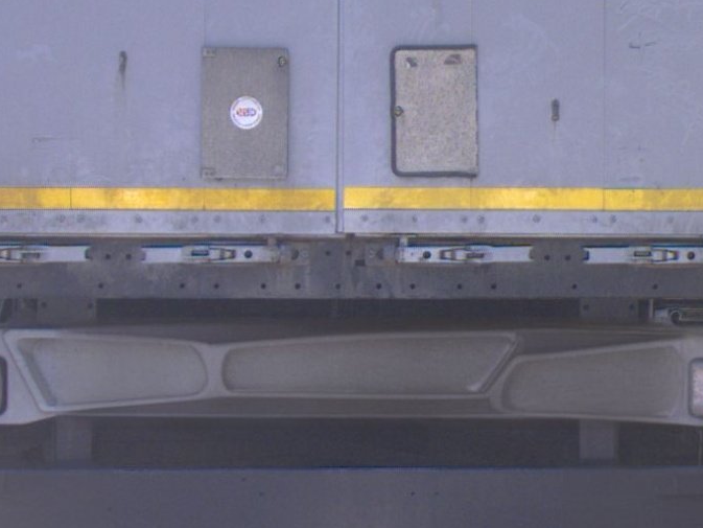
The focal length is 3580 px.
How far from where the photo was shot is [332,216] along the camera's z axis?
836 centimetres

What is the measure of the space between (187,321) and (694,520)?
272 centimetres

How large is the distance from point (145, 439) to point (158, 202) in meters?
1.12

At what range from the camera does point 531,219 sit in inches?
327

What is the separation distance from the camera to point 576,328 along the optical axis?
10780mm

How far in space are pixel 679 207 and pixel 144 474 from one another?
1.73m

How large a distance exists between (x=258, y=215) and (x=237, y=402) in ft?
1.66

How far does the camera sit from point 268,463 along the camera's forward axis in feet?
31.2

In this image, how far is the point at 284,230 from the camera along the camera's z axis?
8385 mm

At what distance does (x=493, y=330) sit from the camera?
1185cm

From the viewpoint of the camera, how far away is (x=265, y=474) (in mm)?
9532

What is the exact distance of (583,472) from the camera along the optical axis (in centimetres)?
951

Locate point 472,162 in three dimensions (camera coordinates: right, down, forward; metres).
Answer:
(0.29, -0.24, 8.52)

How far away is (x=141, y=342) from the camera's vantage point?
9.98 meters

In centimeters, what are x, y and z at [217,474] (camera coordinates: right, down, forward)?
(-35, 55, 946)

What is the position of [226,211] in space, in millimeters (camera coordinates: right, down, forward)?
(-290, -120, 8309)
